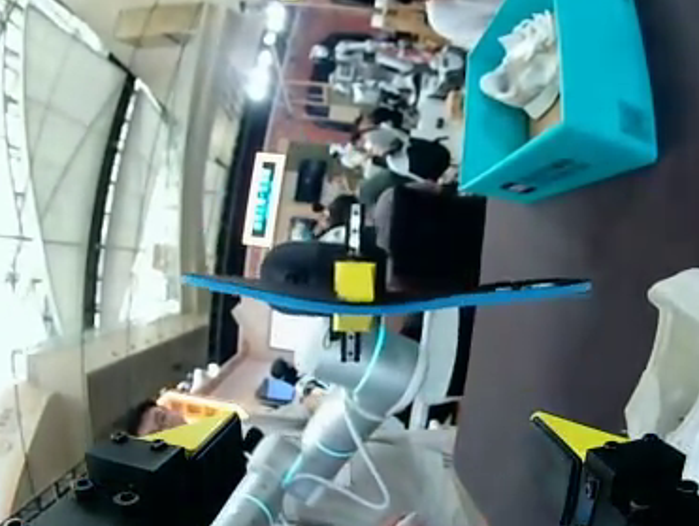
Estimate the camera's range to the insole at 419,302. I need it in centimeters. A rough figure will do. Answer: 23
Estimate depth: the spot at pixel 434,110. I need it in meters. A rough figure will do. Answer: 4.39
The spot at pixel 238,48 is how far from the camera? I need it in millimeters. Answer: 6072
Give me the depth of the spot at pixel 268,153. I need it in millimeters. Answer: 7368
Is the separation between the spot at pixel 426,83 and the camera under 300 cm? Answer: no
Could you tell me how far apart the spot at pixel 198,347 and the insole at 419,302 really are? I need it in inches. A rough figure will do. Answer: 310
